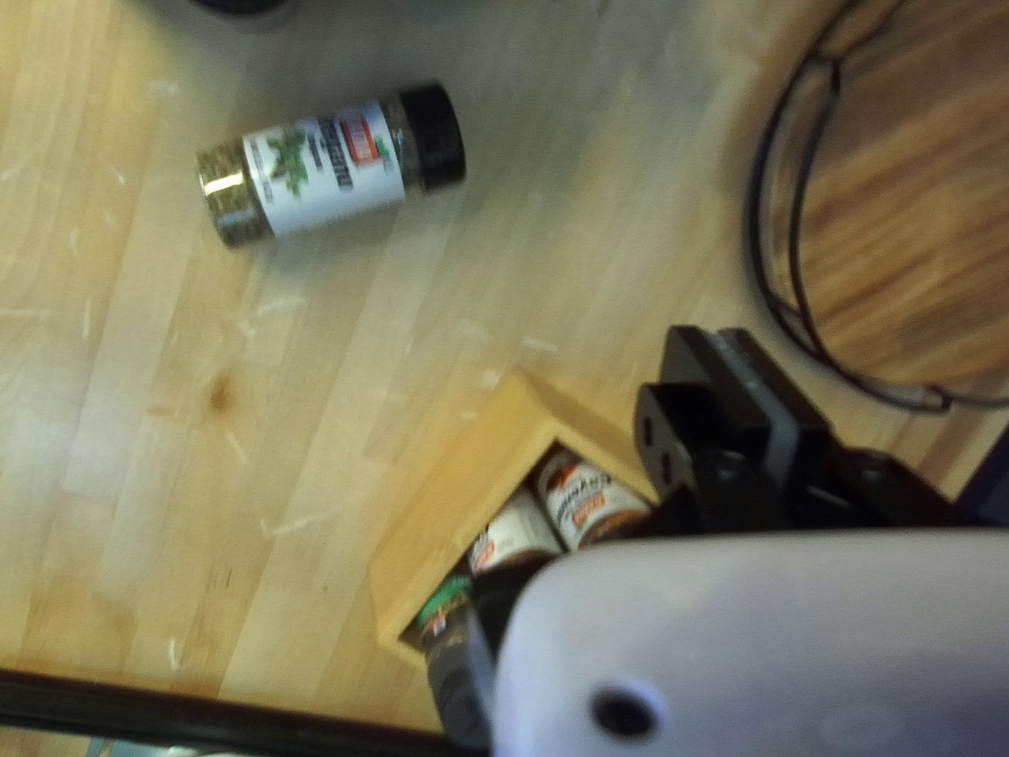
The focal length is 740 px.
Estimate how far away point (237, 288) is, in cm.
35.4
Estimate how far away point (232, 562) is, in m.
0.411
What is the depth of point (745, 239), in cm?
38.6
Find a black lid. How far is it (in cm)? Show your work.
Location: (430, 116)
Edges: (421, 86), (448, 183)
Size in pixels = √((448 - 421)² + (183 - 86)²) = 101 px
True size ≈ 4.2 cm
Depth = focal length · true size / size in pixels = 740 · 4.2 / 101 = 30.8 cm
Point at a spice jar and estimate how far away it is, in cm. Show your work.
Location: (309, 172)
Edges: (207, 200), (458, 130)
Size in pixels = √((458 - 207)² + (200 - 130)²) = 261 px
True size ≈ 10.9 cm
Depth = focal length · true size / size in pixels = 740 · 10.9 / 261 = 30.9 cm
